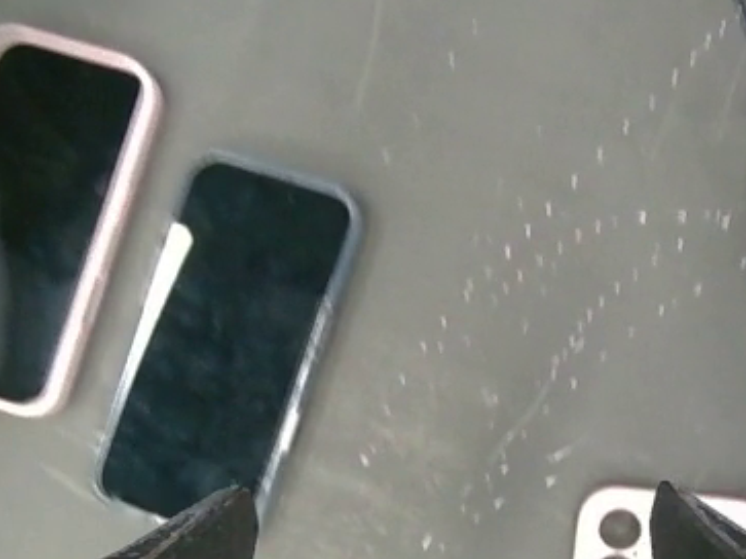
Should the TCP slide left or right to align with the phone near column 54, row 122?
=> left
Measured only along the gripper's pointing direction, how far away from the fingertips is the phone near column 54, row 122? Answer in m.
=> 0.22
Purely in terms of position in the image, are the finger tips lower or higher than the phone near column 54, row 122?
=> lower
